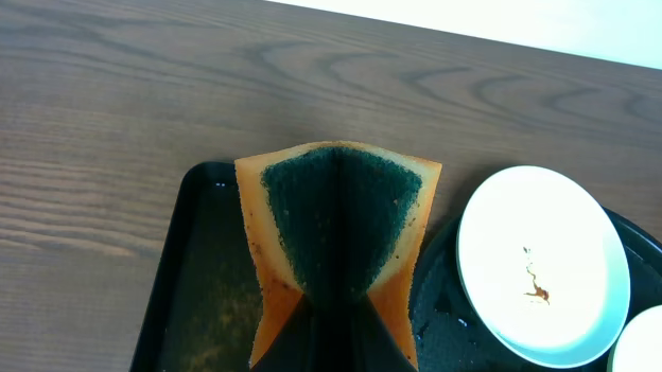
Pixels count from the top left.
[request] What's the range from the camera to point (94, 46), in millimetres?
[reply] 380 millimetres
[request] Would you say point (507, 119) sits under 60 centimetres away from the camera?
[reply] Yep
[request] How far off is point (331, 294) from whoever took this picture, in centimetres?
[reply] 8.0 centimetres
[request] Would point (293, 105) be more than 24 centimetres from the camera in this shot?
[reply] Yep
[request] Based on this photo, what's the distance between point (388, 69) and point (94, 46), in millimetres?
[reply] 341 millimetres
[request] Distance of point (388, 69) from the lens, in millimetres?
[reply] 441 millimetres
